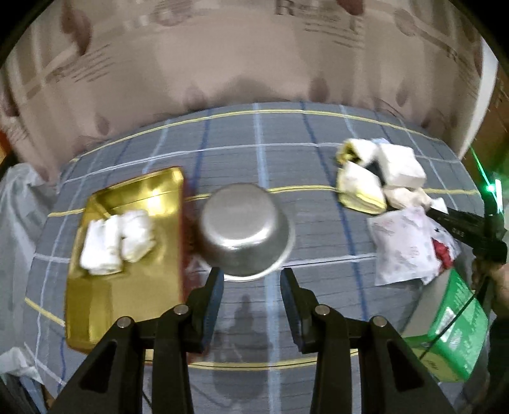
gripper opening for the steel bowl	10.5 centimeters
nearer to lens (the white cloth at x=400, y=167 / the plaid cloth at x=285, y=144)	The white cloth
